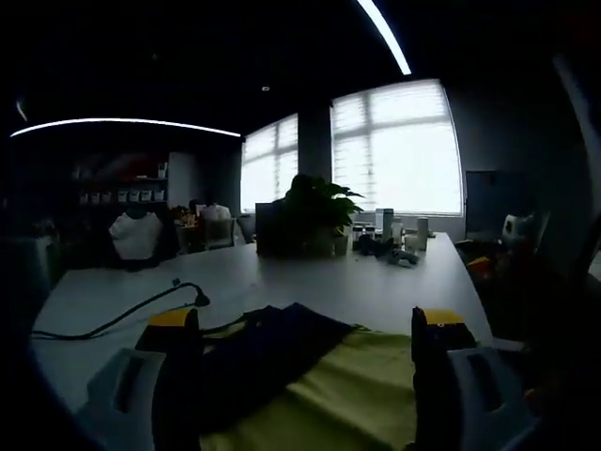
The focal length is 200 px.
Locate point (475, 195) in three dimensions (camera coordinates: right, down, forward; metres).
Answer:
(1.655, -0.269, 1.403)

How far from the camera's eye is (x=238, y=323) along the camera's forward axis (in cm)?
33.0

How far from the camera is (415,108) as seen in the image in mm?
1923

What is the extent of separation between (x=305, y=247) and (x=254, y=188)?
3.225 metres

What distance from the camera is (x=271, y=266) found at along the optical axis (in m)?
0.751

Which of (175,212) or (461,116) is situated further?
(175,212)

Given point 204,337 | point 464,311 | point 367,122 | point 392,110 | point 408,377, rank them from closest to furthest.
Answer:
point 408,377 < point 204,337 < point 464,311 < point 392,110 < point 367,122

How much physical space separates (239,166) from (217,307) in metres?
4.346

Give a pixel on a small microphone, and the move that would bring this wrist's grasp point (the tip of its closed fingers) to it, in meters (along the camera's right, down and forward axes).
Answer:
(176, 282), offset (-0.289, 0.080, 0.228)

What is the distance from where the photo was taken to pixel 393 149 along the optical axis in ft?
7.247

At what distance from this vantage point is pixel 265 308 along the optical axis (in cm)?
38.8

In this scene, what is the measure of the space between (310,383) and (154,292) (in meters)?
0.488

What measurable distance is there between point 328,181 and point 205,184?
12.282 ft

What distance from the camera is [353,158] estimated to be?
257.7 cm

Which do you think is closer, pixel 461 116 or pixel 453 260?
pixel 453 260

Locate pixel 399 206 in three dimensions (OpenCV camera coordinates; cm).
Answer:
(114.1, -21.1, 225.6)

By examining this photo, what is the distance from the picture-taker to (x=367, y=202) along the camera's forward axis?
8.236ft

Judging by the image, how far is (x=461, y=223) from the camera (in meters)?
1.774

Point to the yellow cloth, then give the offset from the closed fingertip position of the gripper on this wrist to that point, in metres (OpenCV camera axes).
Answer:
(352, 385), offset (0.059, 0.153, 0.056)
